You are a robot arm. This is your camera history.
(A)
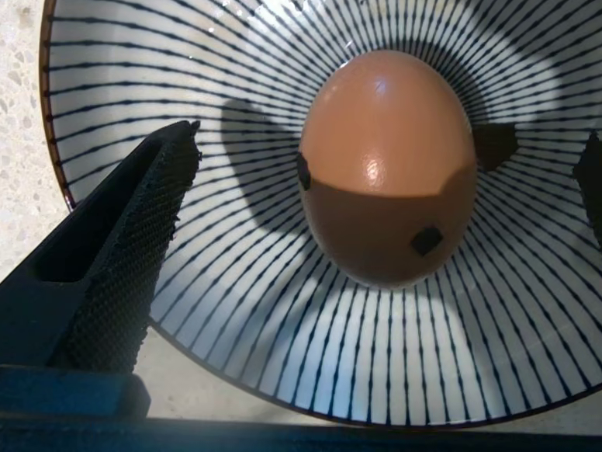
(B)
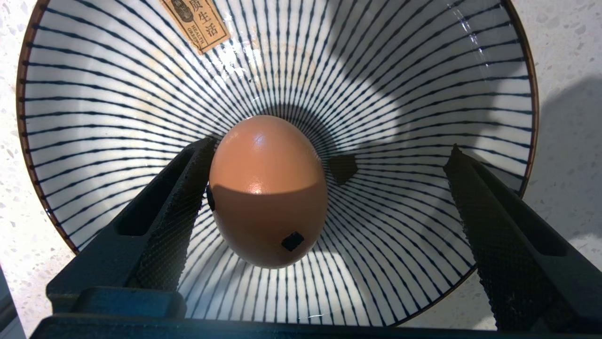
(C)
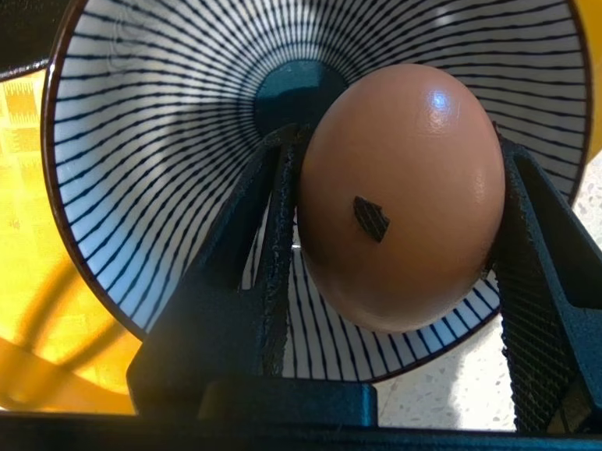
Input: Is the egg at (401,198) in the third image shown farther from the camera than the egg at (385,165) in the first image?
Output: no
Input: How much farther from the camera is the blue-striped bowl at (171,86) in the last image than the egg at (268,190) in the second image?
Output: 0.020 metres
